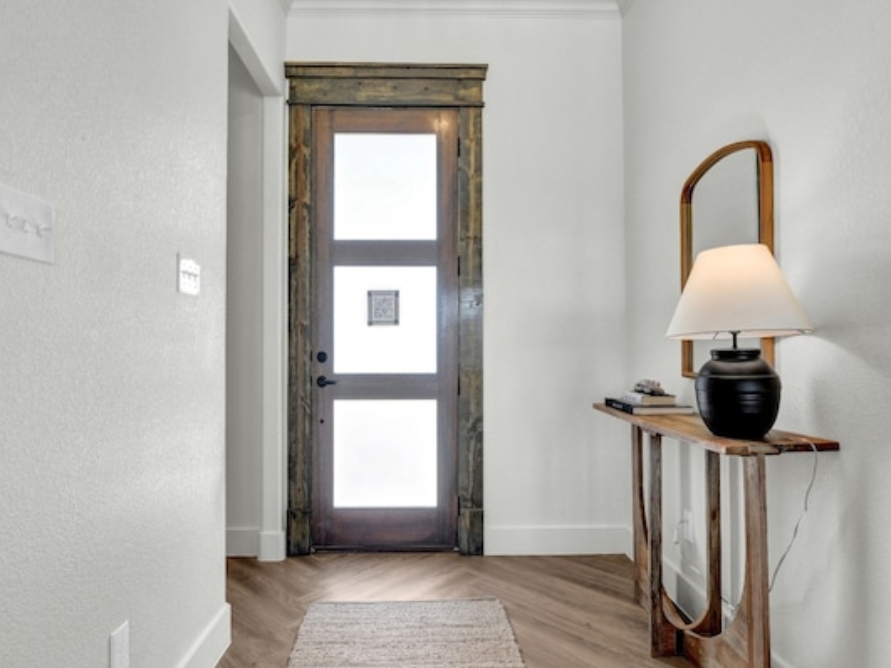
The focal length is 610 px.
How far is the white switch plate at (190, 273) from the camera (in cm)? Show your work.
Opposite edges: (189, 258), (188, 295)
True size ≈ 11.6 cm
Apparent size = sqrt((189 - 188)^2 + (295 - 258)^2) = 37 px
Depth = focal length * true size / apparent size = 610 * 11.6 / 37 = 191.2 cm
